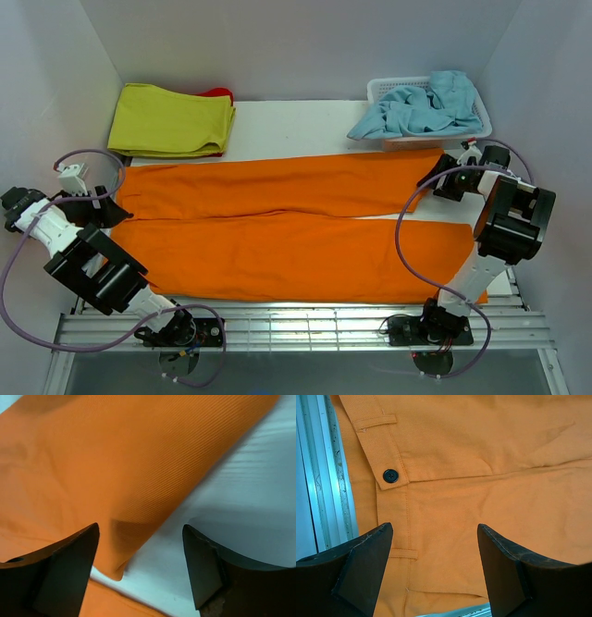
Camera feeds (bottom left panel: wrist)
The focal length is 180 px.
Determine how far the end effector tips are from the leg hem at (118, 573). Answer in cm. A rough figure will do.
That's about 7 cm.
